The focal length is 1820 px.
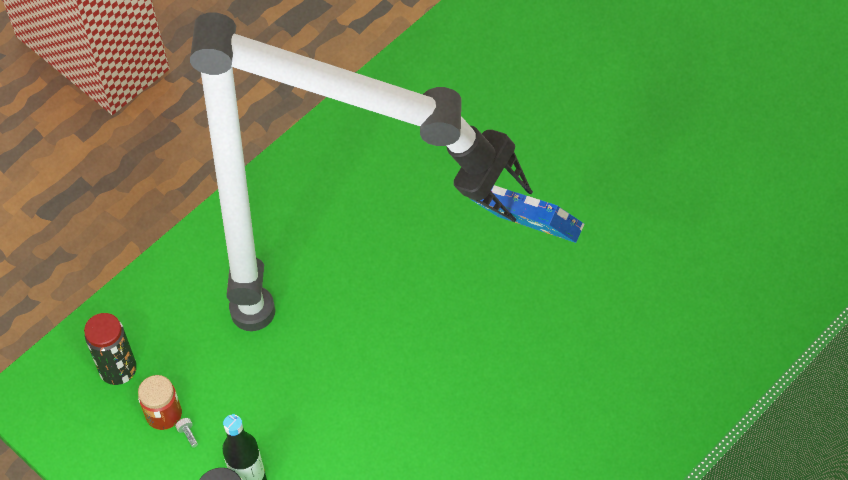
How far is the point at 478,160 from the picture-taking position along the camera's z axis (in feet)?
9.512

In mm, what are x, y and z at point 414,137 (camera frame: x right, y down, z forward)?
(-19, -202, 3585)

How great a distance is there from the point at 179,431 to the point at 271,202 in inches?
20.25

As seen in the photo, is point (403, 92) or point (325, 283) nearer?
point (403, 92)

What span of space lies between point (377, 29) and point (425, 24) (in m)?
0.952

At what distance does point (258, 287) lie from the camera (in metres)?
3.260

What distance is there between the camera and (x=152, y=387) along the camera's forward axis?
320.0 centimetres

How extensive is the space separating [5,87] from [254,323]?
5.216ft

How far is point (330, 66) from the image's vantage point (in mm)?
2766

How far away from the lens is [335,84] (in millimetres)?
2759

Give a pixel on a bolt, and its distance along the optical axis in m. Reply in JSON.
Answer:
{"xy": [185, 428], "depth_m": 3.239}

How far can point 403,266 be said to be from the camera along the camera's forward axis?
3.425m

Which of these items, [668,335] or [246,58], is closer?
[246,58]

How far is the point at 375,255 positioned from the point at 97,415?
1.953 feet

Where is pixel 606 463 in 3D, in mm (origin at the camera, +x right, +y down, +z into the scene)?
(320, 391, 3188)

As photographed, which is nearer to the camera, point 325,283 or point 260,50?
point 260,50

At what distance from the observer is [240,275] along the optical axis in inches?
127.04

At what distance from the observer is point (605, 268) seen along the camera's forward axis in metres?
3.403
